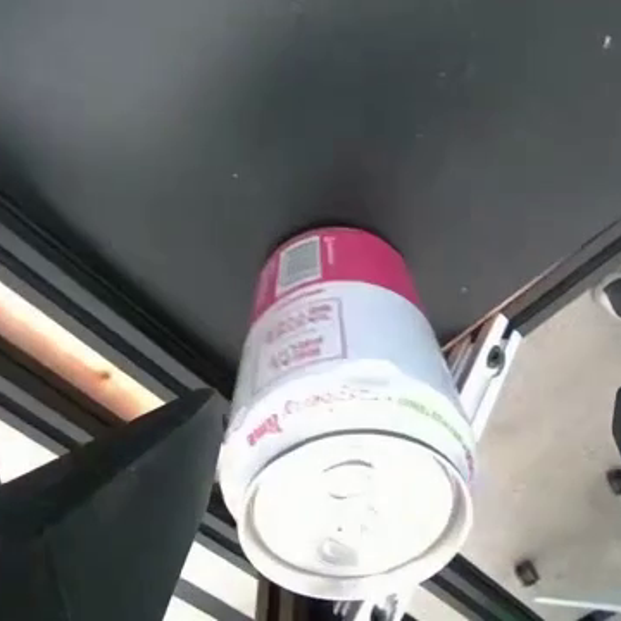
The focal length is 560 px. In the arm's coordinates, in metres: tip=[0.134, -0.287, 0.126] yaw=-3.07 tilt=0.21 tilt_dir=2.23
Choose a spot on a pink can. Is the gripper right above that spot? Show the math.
Pink can: pixel (333, 423)
Spot straight below the gripper: (350, 194)
Gap right in the image: about -0.015 m
Gap up in the image: about -0.016 m
Image right, in the arm's axes = (cos(yaw), sin(yaw)) = (cos(-3.07), sin(-3.07)) = (-0.997, -0.072)
Image up, in the arm's axes = (-sin(yaw), cos(yaw)) = (0.072, -0.997)
Move = gap right * image right + gap up * image up = -0.015 * (-0.997, -0.072) + (-0.016) * (0.072, -0.997) = (0.014, 0.017) m
New position = tip + move = (0.134, -0.287) + (0.014, 0.017) = (0.148, -0.270) m
Distance to move = sqrt(0.014^2 + 0.017^2) = 0.022 m
Lined up (within 0.02 m)? 0.022 >= 0.02, so no
